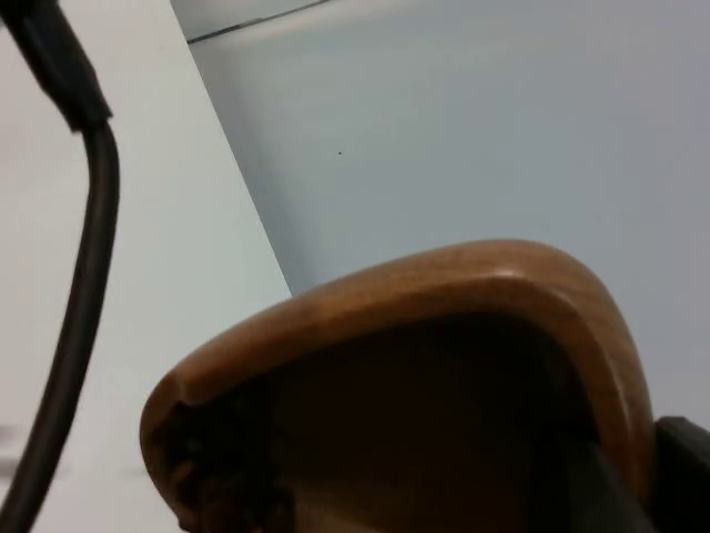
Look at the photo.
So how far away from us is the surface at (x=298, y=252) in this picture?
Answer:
Approx. 24.2 in.
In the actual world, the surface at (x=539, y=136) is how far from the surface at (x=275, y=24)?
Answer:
Approx. 8.2 in.
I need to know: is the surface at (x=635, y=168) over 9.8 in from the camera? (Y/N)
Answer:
Y.
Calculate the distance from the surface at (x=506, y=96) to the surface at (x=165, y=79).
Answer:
Approx. 9.5 in.
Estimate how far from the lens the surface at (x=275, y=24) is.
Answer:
Approx. 19.7 in.
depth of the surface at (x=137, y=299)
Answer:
Approx. 17.6 in.
